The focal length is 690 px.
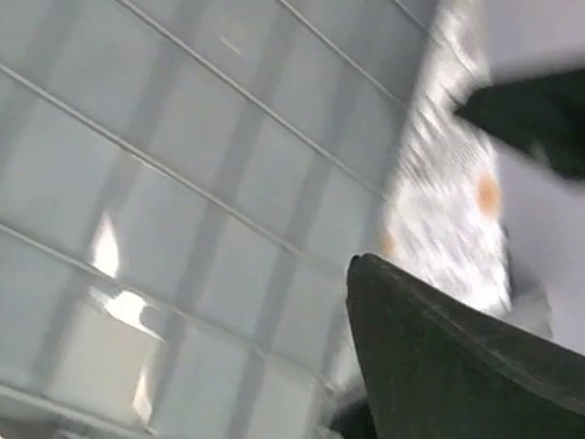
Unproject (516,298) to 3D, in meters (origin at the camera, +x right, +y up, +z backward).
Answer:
(0.248, -0.088, -0.848)

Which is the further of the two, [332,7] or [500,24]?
[500,24]

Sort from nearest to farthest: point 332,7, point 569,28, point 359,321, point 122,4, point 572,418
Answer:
point 572,418
point 359,321
point 122,4
point 332,7
point 569,28

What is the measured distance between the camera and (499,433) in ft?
0.306

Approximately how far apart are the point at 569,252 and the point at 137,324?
0.670 m

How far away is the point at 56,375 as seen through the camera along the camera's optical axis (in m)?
0.245

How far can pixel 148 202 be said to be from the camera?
0.271m

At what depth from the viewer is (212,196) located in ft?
0.968

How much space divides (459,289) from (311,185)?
444 millimetres

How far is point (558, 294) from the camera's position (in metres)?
0.854

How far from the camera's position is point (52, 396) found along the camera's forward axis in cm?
24.4

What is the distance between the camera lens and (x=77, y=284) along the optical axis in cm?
25.0

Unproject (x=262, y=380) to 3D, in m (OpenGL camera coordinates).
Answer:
(-0.015, -0.073, -0.321)

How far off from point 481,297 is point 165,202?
56.5 cm

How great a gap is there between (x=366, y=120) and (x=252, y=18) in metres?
0.090

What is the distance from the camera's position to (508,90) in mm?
345

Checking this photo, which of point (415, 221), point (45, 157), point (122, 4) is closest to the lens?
point (45, 157)

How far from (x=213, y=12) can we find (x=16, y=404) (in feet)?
0.584

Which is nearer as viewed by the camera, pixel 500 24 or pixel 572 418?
pixel 572 418

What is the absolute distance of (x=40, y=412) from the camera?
0.239m

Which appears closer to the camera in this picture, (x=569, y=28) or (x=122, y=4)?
(x=122, y=4)

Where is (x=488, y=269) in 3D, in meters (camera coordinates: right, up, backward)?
(0.201, -0.052, -0.787)

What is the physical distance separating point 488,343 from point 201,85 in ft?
0.696
